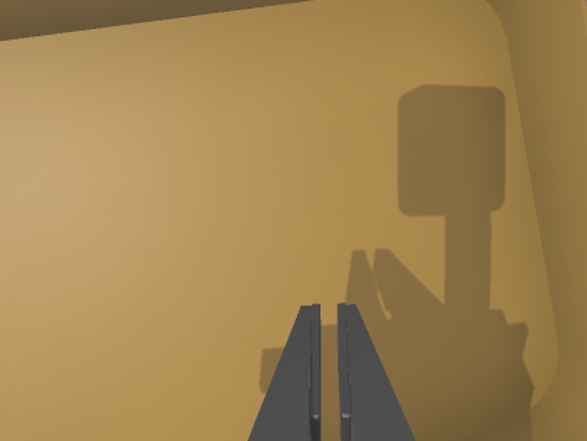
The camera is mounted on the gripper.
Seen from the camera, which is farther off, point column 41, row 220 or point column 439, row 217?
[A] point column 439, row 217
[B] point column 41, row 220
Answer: [A]
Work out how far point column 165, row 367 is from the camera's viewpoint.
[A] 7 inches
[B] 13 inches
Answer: [A]
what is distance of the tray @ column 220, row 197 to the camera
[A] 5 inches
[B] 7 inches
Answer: [B]
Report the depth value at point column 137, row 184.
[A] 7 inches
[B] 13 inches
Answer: [A]
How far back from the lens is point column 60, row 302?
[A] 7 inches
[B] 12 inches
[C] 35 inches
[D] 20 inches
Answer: [A]
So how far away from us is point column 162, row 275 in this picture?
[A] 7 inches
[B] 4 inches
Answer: [A]
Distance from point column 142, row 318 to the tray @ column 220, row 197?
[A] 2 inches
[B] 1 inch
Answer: [A]
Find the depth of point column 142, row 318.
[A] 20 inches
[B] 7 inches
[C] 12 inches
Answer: [B]
